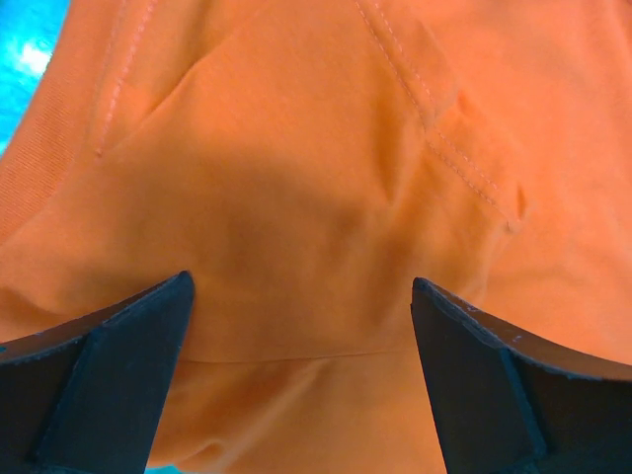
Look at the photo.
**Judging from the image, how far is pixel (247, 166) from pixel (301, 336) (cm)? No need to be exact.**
8 centimetres.

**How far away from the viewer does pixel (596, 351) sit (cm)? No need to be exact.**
25 centimetres.

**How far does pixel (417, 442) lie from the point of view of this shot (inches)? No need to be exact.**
8 inches.

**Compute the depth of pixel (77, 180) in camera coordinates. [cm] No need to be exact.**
14 centimetres.

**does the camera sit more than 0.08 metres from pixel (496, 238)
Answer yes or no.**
Yes.

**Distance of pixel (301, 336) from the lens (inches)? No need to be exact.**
7 inches.

